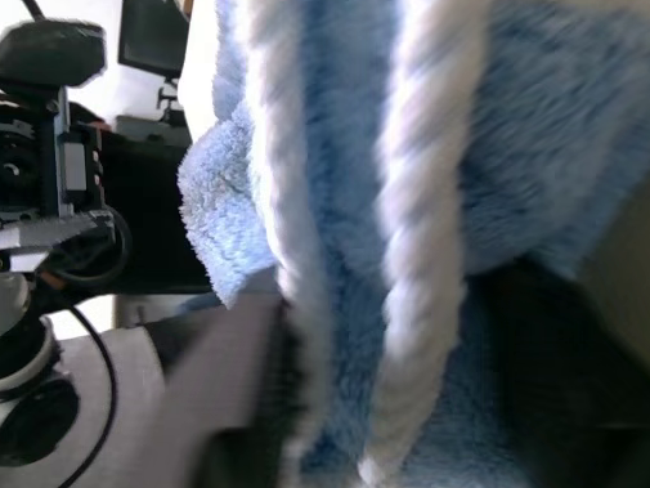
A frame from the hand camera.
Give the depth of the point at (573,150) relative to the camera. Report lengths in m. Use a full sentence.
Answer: The depth of the point at (573,150) is 0.065m.
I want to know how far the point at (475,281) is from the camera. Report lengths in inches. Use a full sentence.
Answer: From the lens, the point at (475,281) is about 3.0in away.
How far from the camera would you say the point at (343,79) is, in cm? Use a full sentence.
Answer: From the lens, the point at (343,79) is about 6.6cm away.
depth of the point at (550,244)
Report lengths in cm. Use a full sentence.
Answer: The range from the camera to the point at (550,244) is 7.5cm.
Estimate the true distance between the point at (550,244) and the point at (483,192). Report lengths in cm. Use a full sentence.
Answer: Measured in 3D, the distance from the point at (550,244) to the point at (483,192) is 1.6cm.
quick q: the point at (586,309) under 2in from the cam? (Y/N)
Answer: N
